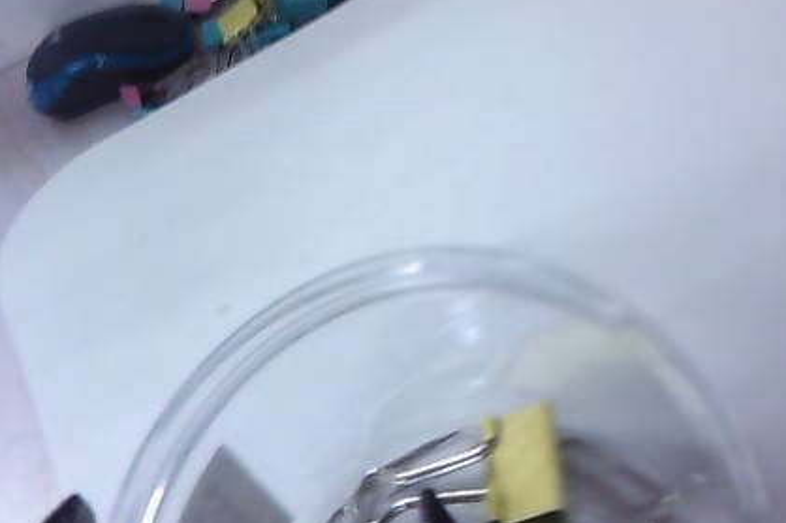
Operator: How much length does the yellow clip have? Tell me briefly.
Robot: Best guess, 25 mm.
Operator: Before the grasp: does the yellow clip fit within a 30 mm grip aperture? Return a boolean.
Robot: True
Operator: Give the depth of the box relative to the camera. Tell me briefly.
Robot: 164 mm, roughly.
